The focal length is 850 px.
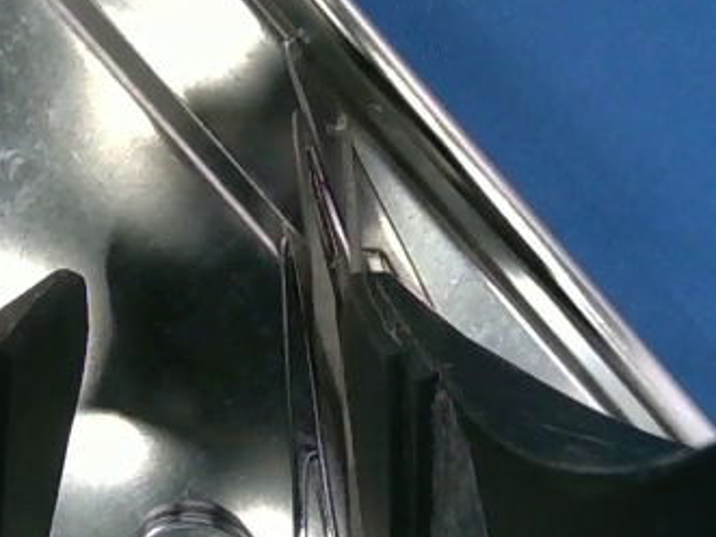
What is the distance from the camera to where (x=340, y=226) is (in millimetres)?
168

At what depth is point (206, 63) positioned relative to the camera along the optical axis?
0.160m

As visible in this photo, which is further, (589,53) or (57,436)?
(589,53)

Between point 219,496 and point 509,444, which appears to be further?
point 219,496

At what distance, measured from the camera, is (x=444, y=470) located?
0.078 metres

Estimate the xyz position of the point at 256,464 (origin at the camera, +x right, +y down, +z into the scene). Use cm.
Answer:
(-2.1, 4.0, 17.7)

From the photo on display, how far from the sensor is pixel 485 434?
0.077 m

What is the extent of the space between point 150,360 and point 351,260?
0.149 feet

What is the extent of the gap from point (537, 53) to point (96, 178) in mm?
90

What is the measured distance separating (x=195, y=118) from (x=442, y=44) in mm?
50

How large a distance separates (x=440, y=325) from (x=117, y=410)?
0.282ft

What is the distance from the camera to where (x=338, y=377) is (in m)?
0.174

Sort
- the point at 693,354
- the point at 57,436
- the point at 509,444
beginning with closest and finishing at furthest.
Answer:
1. the point at 509,444
2. the point at 57,436
3. the point at 693,354

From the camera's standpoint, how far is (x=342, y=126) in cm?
16.5

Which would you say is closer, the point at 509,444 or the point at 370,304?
the point at 509,444

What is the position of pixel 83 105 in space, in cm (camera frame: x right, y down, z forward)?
(-5.4, -3.2, 16.0)

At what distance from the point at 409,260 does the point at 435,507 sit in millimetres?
92

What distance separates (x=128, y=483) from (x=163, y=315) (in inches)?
1.43

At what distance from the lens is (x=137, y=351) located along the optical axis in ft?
0.559

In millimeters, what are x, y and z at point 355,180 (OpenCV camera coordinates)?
(-1, -17, 167)

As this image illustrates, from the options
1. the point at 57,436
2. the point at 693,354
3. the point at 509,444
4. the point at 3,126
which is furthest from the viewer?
the point at 693,354

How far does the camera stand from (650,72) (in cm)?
17.0

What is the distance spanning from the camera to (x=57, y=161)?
0.161 m
